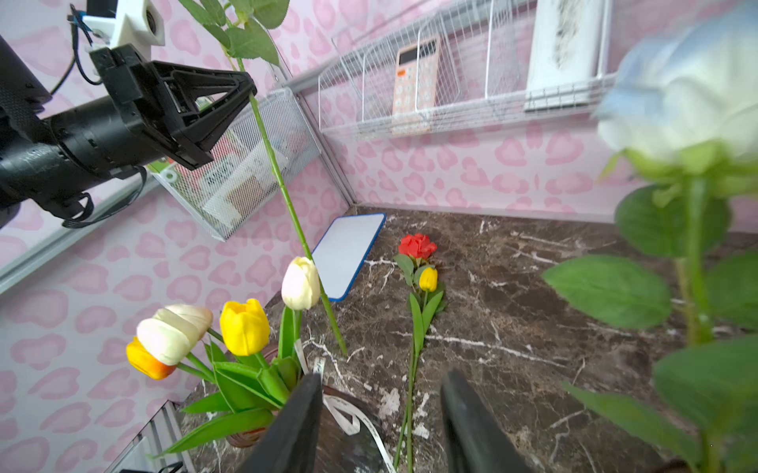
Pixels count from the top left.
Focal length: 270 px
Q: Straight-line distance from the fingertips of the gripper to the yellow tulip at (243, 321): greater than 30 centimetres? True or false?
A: false
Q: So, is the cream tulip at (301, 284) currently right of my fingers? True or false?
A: false
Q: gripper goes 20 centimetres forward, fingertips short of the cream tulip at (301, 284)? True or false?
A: false
